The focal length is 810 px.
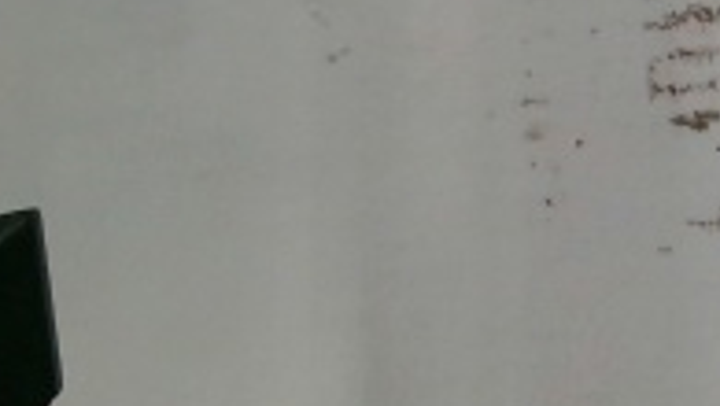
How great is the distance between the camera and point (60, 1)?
0.253 metres

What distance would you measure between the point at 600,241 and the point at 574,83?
0.052 meters

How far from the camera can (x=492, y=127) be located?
0.258m

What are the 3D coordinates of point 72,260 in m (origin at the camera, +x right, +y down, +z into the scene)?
(-0.090, 0.018, 0.252)

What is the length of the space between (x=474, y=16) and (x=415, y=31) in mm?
20

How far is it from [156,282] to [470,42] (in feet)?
0.412

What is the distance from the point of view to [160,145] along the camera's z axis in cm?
25.4

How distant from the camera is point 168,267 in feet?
0.831

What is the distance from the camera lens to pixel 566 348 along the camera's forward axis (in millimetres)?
258

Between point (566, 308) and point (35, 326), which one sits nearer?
point (35, 326)

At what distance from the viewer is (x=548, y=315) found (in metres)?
0.258

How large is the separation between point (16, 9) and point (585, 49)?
182 mm

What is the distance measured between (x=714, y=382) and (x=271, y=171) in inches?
6.24

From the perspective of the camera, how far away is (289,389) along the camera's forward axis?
0.254 m

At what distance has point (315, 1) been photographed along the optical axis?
0.839 feet

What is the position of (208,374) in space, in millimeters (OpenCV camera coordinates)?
(-47, 54, 254)

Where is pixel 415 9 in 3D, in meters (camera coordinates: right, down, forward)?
(0.018, -0.062, 0.257)

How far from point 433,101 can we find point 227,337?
10.0cm

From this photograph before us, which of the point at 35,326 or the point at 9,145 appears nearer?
the point at 35,326

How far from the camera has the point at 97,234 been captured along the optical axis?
0.829ft

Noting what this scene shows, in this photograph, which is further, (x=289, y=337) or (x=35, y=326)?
(x=289, y=337)
